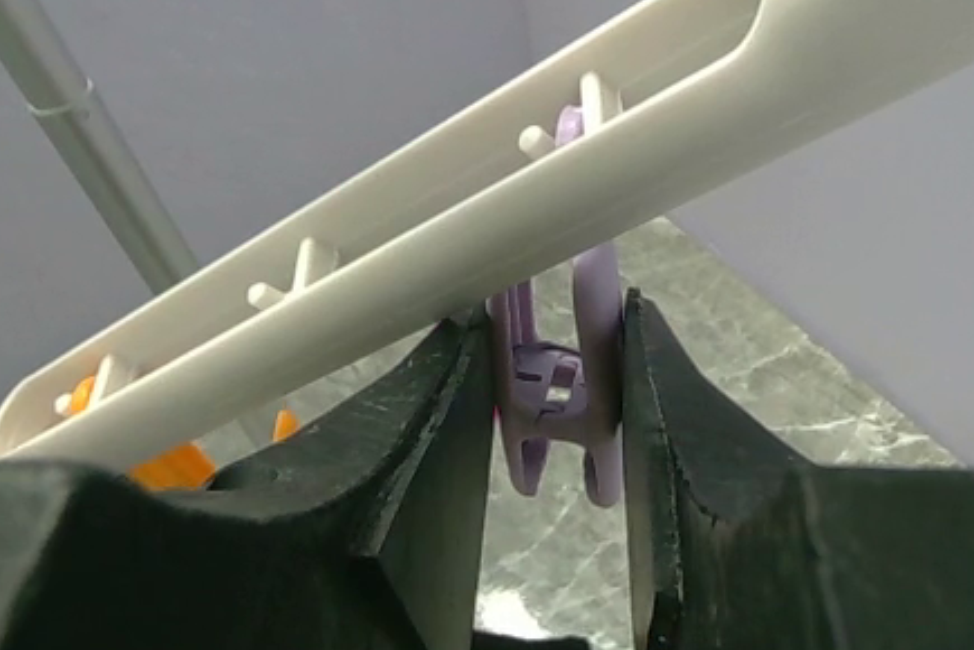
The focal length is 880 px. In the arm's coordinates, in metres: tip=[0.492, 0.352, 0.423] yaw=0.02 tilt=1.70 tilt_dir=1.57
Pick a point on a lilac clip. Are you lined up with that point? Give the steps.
Lilac clip: at (556, 393)
Going straight down, the gripper lands at: (558, 317)
Gap right in the picture ≈ 0.000 m
Gap up in the picture ≈ -0.015 m
Picture right, in the arm's axes = (cos(yaw), sin(yaw)) = (cos(0.02), sin(0.02)) = (1.000, 0.020)
Picture up, in the arm's axes = (-sin(yaw), cos(yaw)) = (-0.020, 1.000)
Move = gap right × picture right + gap up × picture up = 0.000 × (1.000, 0.020) + (-0.015) × (-0.020, 1.000) = (0.000, -0.015) m
Target = tip + move = (0.492, 0.352) + (0.000, -0.015) = (0.492, 0.337) m
Distance to move = √(0.000² + (-0.015)²) = 0.015 m
Lined up (within 0.02 m)? 0.015 < 0.02, so yes
